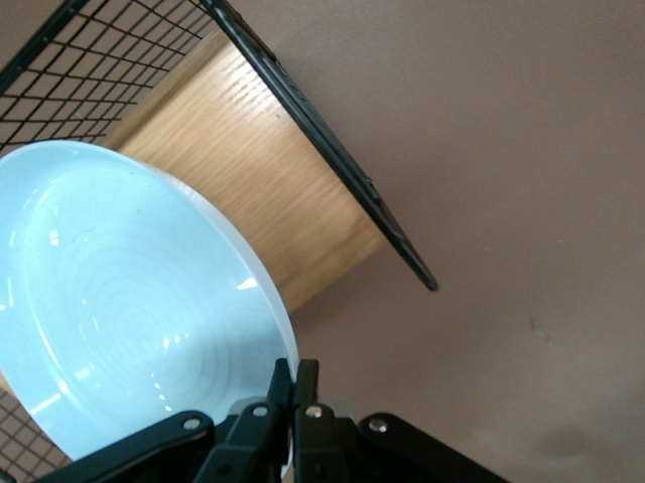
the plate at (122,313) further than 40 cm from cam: Nope
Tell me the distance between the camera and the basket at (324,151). 16.9 cm
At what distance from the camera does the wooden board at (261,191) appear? 21.5 cm
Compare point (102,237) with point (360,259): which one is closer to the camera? Point (102,237)
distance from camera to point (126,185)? 15.8 cm
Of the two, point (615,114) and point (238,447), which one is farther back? Point (615,114)
